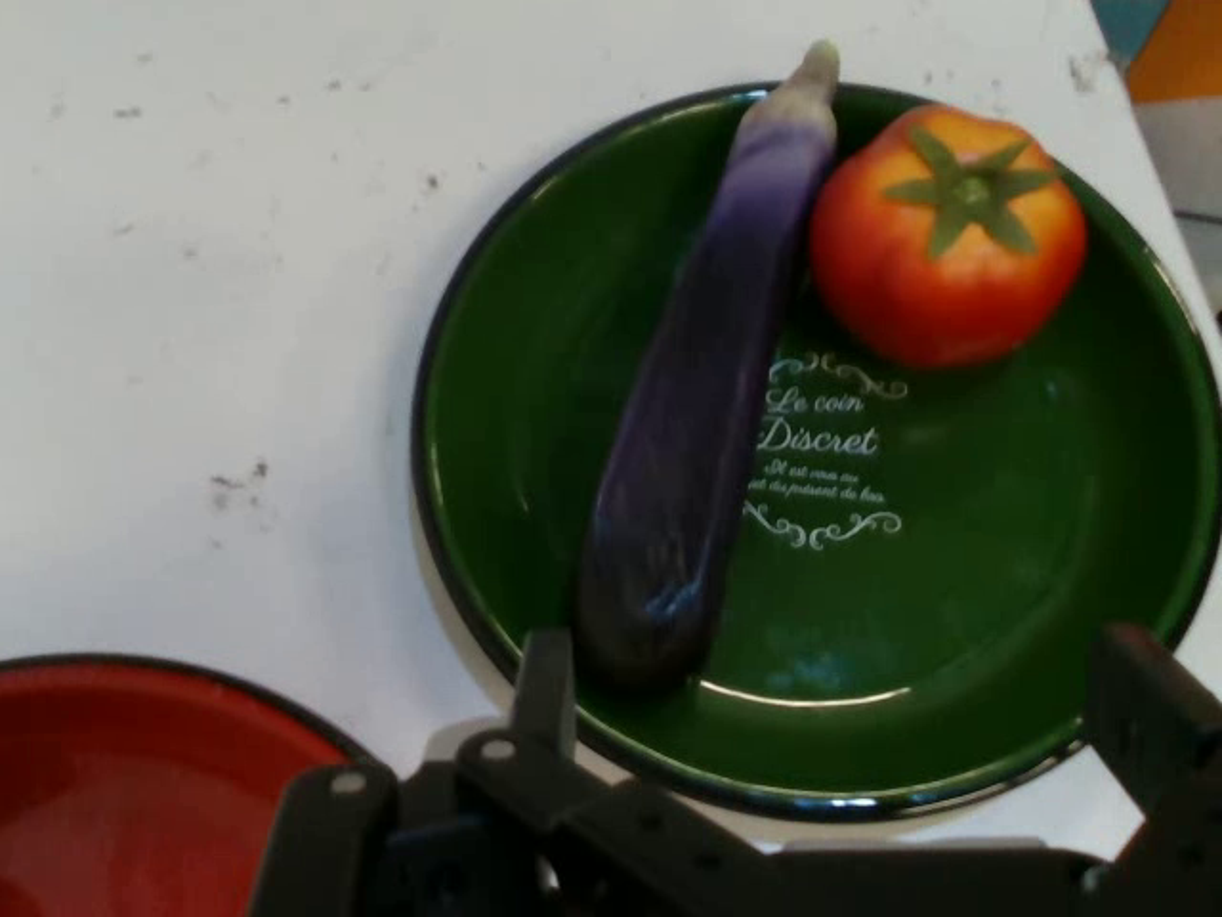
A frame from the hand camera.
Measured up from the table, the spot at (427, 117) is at 0 mm.
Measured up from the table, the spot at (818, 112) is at 46 mm.
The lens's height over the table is 323 mm.
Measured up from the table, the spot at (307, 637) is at 0 mm.
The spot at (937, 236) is 59 mm above the table.
